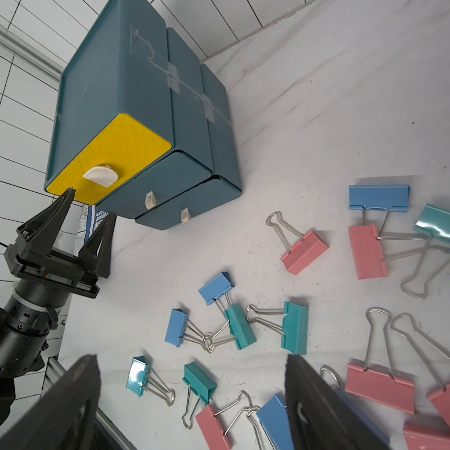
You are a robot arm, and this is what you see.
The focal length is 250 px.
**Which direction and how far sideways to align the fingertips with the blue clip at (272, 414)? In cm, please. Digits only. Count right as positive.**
+9.0

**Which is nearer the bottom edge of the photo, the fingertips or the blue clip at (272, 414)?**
the blue clip at (272, 414)

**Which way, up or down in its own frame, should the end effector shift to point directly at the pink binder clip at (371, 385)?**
down

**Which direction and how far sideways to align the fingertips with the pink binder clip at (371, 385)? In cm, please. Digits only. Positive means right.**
+16.9

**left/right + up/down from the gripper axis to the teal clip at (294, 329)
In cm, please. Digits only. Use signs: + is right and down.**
[+11.6, +14.0]

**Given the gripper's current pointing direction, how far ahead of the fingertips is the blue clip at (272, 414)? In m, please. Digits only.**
0.103

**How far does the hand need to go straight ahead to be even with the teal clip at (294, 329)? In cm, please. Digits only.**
14.7

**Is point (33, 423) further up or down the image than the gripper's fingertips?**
down

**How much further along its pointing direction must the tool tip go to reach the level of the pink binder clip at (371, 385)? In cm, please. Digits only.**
8.9

